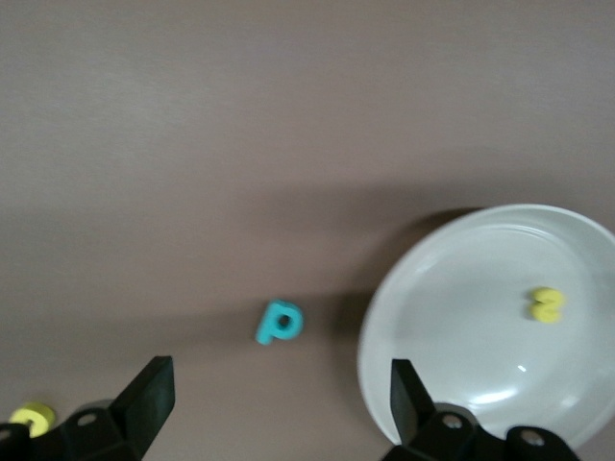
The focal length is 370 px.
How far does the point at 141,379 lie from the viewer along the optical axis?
0.128 metres

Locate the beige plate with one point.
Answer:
(453, 317)

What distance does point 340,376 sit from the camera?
0.883 ft

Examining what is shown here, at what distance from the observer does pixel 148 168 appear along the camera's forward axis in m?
0.231

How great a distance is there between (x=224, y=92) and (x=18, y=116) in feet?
0.403

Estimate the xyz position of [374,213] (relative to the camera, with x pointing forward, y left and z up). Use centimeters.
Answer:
(24.5, -4.2, 1.2)

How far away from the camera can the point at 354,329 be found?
262mm

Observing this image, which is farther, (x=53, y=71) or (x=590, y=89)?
(x=590, y=89)

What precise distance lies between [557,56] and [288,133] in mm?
176

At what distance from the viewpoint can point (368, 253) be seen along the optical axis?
0.822 feet

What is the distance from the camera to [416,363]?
0.866 ft

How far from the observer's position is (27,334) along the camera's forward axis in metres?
0.249

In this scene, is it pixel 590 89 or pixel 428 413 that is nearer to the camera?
pixel 428 413

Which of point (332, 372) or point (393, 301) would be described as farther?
point (332, 372)

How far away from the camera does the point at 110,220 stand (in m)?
0.236

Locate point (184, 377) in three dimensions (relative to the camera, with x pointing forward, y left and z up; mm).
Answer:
(262, 89, -104)

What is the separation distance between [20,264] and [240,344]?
0.152 metres

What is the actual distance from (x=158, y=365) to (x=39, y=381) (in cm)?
18.5
